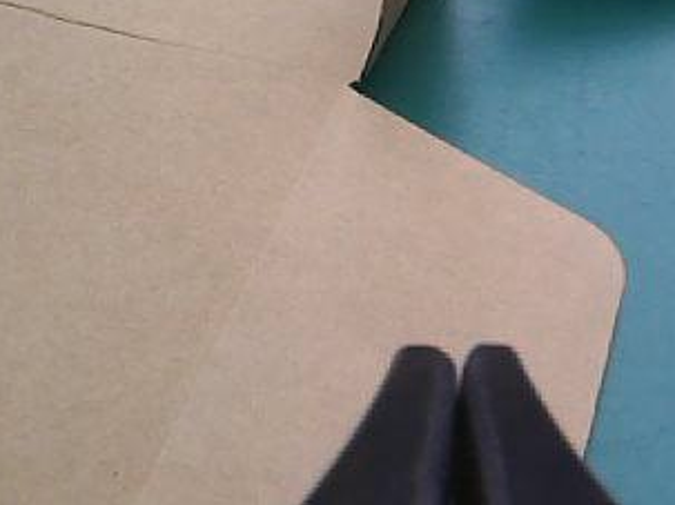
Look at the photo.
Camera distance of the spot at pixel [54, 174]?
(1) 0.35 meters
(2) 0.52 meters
(1) 0.35 meters
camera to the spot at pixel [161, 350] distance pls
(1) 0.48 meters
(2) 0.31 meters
(2) 0.31 meters
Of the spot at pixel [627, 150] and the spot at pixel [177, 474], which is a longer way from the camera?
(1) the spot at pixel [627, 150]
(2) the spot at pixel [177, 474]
(1) the spot at pixel [627, 150]
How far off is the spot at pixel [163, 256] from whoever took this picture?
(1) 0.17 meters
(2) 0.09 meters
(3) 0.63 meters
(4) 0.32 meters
(4) 0.32 meters
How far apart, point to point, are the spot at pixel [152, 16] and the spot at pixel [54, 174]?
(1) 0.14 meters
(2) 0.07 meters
(2) 0.07 meters
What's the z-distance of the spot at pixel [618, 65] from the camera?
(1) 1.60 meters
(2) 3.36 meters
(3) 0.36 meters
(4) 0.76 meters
(3) 0.36 meters
